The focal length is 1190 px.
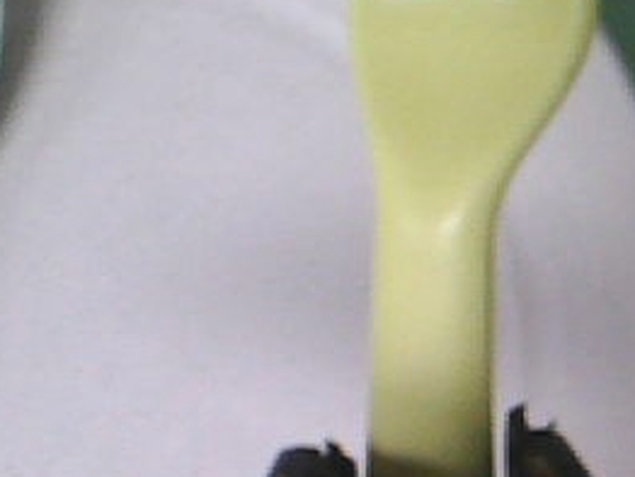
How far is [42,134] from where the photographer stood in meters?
0.243

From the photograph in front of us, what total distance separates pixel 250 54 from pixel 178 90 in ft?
0.053

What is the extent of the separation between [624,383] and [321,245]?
0.207 ft

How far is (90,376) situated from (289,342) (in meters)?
0.041

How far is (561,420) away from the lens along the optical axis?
8.70 inches

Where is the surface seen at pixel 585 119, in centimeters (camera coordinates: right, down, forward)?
(4.7, -2.1, 20.6)

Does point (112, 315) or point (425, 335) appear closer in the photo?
point (425, 335)

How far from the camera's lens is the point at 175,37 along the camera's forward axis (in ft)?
0.779

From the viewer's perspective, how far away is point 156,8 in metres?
0.238

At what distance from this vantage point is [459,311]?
11.2cm

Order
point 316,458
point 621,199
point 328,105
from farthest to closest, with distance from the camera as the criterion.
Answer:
point 328,105, point 621,199, point 316,458

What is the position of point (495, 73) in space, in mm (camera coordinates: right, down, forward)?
(17, -16, 113)

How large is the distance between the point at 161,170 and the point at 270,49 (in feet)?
0.106

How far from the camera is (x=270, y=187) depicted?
9.20 inches

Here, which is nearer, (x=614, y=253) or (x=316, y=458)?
(x=316, y=458)

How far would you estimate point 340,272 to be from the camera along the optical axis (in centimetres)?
23.1

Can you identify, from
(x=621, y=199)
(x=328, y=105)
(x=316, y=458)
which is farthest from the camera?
(x=328, y=105)

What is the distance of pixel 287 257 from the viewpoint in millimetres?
233

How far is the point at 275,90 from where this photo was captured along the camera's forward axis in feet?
0.765

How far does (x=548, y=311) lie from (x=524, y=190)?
0.023 m

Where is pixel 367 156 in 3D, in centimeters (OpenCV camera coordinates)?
(1.0, -1.6, 23.0)

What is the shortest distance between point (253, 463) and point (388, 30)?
0.447 ft
